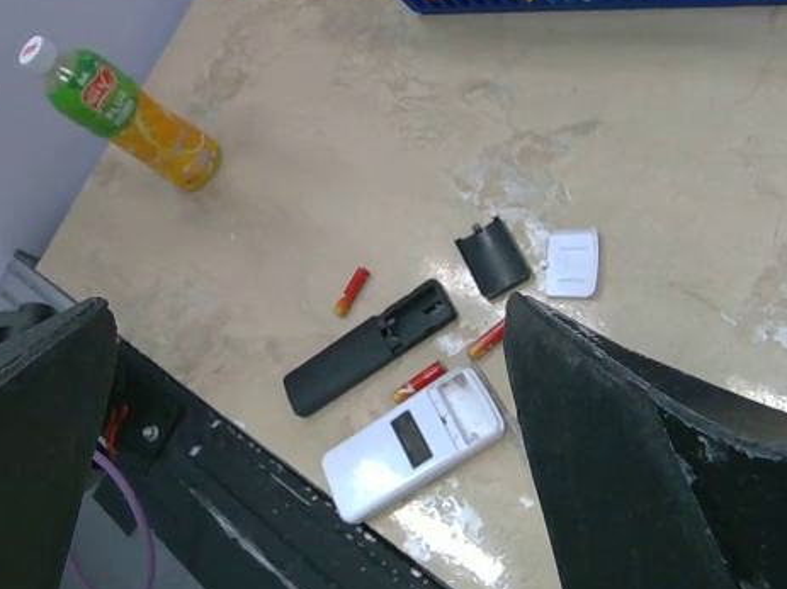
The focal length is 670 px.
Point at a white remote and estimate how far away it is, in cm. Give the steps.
Location: (441, 426)
Opposite edges: (332, 493), (490, 396)
Span in pixels = sqrt((490 - 332)^2 + (493 - 396)^2) = 185 px
Real span: about 13.1 cm
Depth = focal length * real span / span in pixels = 670 * 13.1 / 185 = 47.4 cm
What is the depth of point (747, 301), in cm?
39.6
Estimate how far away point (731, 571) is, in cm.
6.8
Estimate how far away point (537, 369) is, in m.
0.12
